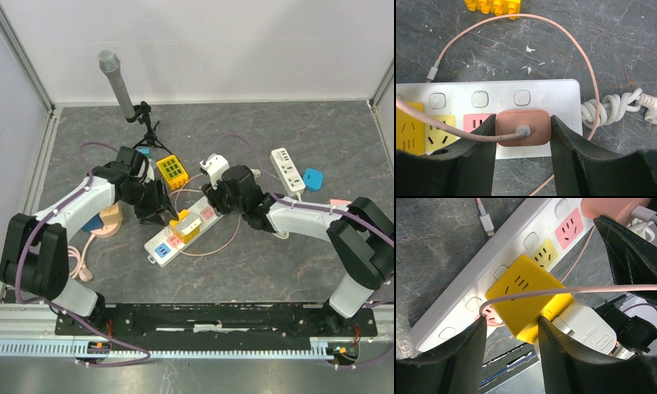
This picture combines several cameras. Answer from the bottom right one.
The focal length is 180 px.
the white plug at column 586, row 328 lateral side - right
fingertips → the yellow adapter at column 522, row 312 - 1.1 cm
